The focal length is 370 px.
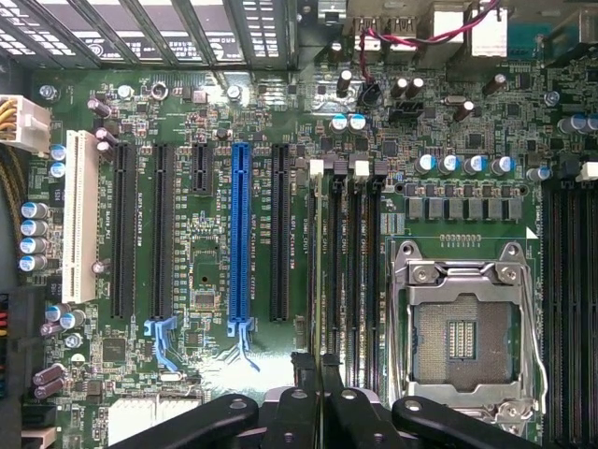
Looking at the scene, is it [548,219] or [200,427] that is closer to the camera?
[200,427]

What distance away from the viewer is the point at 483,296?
7.39 inches

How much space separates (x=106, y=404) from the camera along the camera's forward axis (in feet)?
0.63

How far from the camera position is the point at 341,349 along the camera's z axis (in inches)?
7.52

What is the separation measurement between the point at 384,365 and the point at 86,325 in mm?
158

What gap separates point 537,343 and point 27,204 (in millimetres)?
275

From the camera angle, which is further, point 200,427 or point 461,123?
point 461,123

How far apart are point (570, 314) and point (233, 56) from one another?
221 mm

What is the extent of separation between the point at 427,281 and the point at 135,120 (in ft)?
0.58

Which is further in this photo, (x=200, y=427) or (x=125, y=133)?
(x=125, y=133)

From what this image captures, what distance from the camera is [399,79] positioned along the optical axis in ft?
0.61

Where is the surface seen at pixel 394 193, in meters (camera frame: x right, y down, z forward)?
(0.051, -0.019, 0.195)

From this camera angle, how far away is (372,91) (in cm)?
18.8

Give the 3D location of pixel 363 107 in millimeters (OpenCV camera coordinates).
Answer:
(35, -65, 197)

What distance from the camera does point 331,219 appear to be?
19.3cm

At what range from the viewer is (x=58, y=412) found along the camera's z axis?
0.19 meters

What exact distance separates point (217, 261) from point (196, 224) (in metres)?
0.02

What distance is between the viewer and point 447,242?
194mm

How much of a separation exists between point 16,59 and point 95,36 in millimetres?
55

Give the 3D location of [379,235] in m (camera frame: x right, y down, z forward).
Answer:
(0.043, 0.003, 0.193)

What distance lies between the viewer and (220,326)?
0.19 metres
